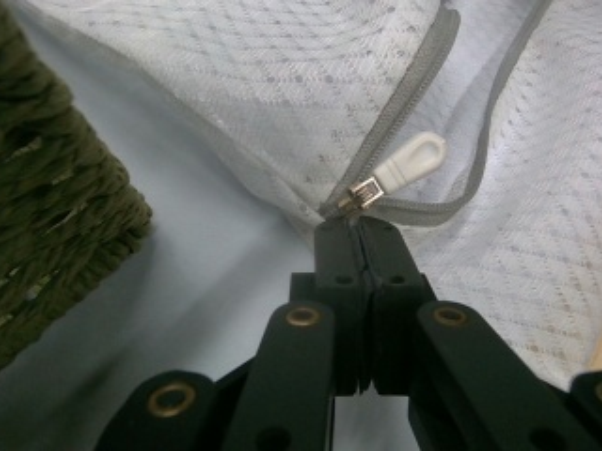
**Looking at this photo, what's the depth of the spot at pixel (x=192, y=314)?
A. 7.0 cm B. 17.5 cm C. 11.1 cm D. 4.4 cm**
C

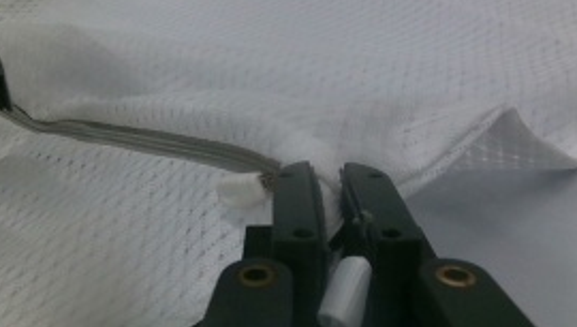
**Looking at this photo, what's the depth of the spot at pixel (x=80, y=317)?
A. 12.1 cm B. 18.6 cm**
B

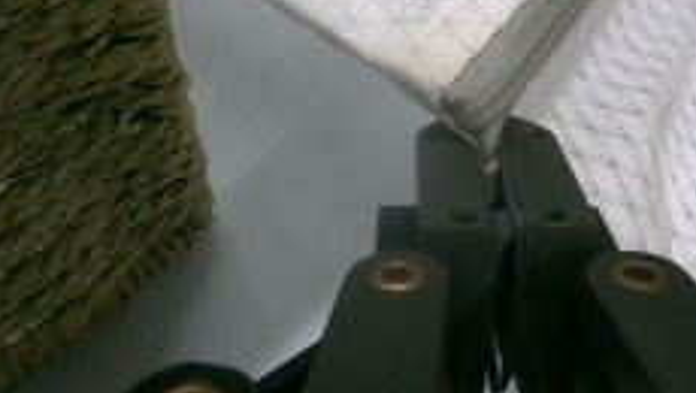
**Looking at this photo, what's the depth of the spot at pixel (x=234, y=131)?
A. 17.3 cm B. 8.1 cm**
A

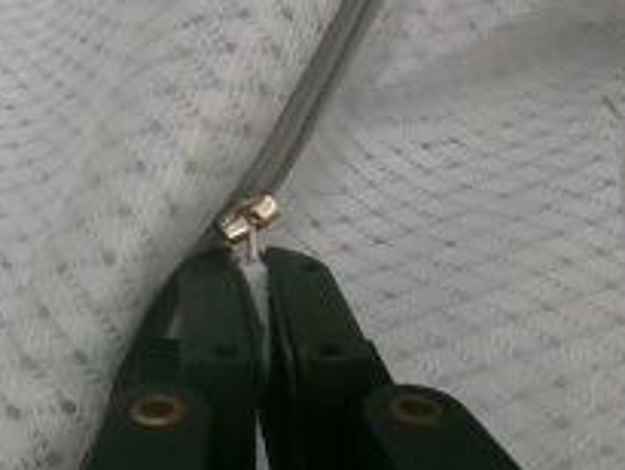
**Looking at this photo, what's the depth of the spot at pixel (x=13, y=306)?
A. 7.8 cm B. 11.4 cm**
B

